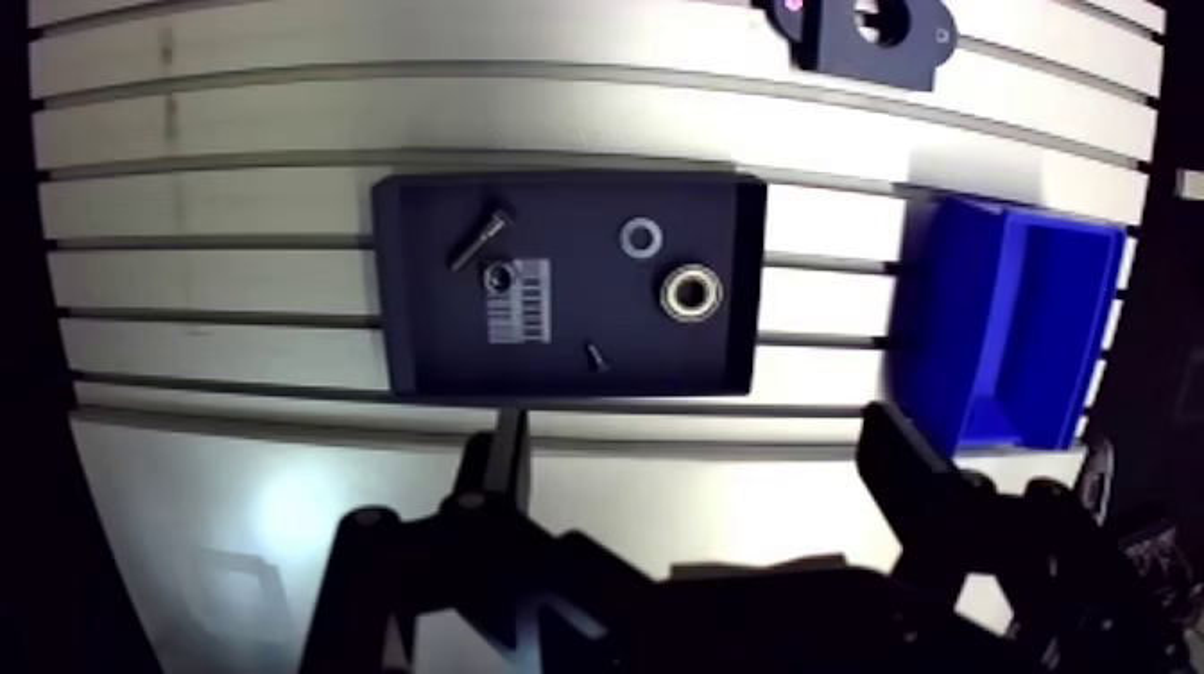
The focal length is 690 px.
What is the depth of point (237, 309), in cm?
39.6
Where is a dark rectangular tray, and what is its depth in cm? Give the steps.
Position in the image: (670, 359)
Endpoints: (380, 285), (758, 285)
Size in pixels = 758 − 380 = 378 px
Actual size ≈ 20.8 cm
Distance from the camera = focal length × actual size / size in pixels = 690 × 20.8 / 378 = 38.0 cm
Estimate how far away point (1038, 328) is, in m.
0.392
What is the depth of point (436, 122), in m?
0.360
